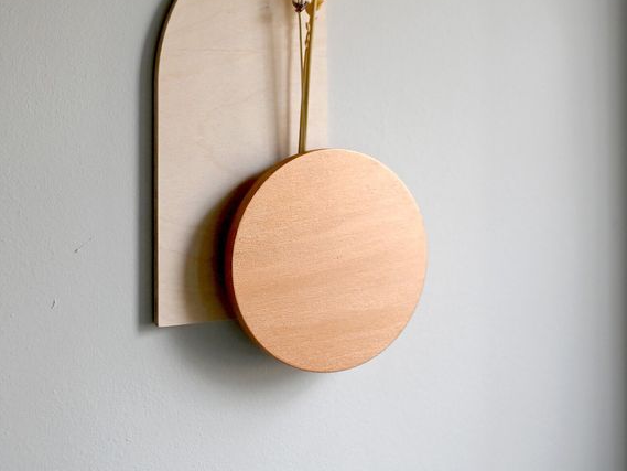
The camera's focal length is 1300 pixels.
the round wooden disc depth from viewpoint:
63 cm
the point at (523, 360) to the point at (289, 216) depth separation:
10 cm
the wooden wall vase near (223, 109) camera depth:
63 cm
distance from the round wooden disc near (325, 258) to the wooden wall vase near (223, 109):
9 cm
the point at (17, 184) depth value:
59 cm
